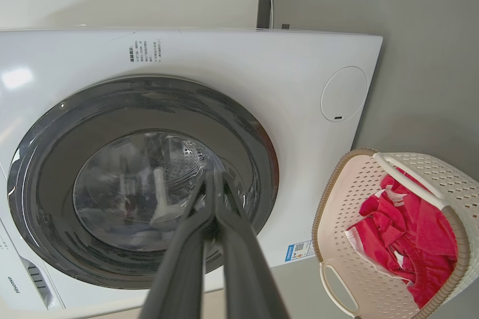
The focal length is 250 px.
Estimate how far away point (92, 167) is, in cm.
44.7
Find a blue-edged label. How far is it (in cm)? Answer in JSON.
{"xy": [300, 250], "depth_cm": 71.9}
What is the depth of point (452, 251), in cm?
35.6
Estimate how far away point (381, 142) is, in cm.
52.7
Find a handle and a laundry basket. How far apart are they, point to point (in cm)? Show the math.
Handle: pixel (428, 196), depth: about 29.3 cm
Laundry basket: pixel (476, 212), depth: about 29.1 cm
Difference in the image plane: about 6.4 cm
Depth difference = 29.3 - 29.1 = 0.2 cm
Distance = sqrt(difference in the image plane^2 + depth difference^2) = sqrt(6.4^2 + 0.2^2) = 6.4 cm
